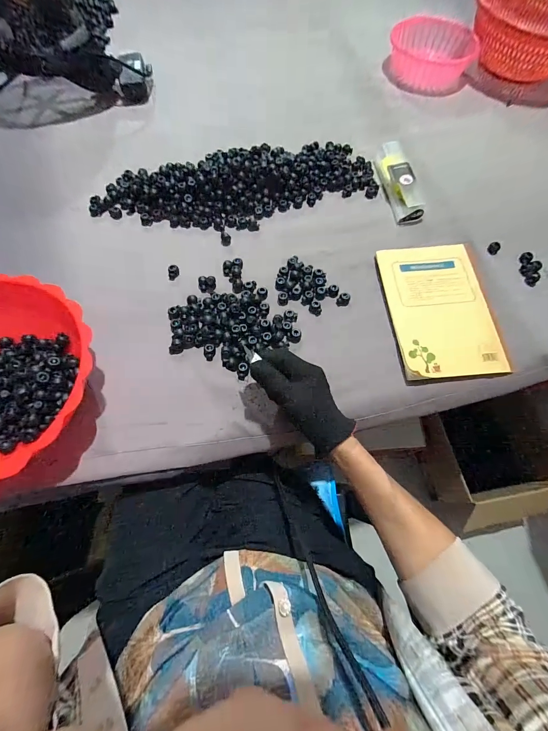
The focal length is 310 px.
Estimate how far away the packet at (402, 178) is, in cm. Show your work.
Endpoints: (384, 143), (414, 224)
Actual span ≈ 14.3 cm
Span in the image = √((414 - 384)² + (224 - 143)²) = 86 px
Distance = focal length × actual span / span in the image = 310 × 14.3 / 86 = 51.5 cm
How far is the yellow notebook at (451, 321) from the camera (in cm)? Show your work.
Endpoints: (424, 247), (460, 378)
Actual span ≈ 18.9 cm
Span in the image = √((460 - 424)² + (378 - 247)²) = 136 px
Distance = focal length × actual span / span in the image = 310 × 18.9 / 136 = 43.1 cm
